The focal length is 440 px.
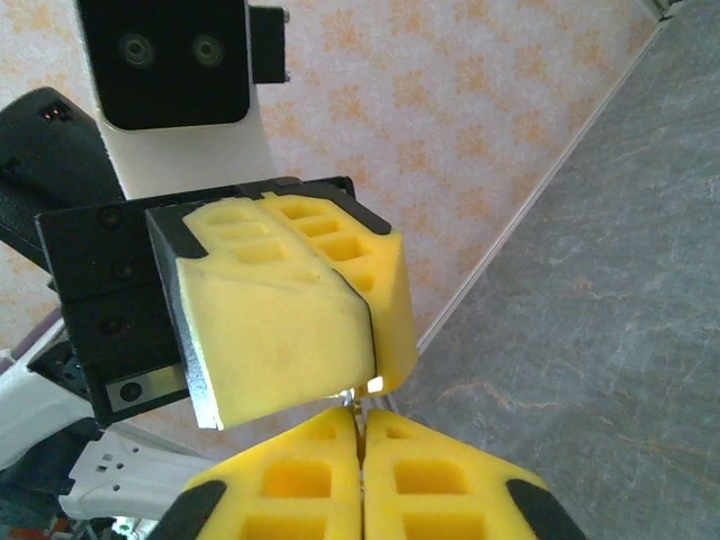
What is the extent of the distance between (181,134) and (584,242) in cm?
46.7

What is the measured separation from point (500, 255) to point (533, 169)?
18.6cm

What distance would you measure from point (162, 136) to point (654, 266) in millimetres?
424

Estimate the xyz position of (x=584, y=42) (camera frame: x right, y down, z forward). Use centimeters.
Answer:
(33.1, -33.7, 65.5)

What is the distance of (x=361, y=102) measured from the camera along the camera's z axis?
0.625 metres

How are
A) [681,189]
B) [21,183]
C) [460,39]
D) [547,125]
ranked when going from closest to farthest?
[21,183]
[681,189]
[460,39]
[547,125]

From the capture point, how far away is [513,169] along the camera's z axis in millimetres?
695

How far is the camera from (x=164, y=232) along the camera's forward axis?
0.096m

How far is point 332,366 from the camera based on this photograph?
7.5 cm

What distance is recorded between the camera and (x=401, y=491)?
0.068m

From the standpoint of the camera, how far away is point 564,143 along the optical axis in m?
0.697

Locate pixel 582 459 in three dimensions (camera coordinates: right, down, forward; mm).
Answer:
(179, 159, 359)

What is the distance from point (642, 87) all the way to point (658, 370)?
38.7 centimetres

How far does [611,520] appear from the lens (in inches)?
12.48

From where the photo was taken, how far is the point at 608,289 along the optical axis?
1.407 feet

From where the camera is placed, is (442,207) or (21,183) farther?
(442,207)

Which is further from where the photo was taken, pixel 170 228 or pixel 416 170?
pixel 416 170
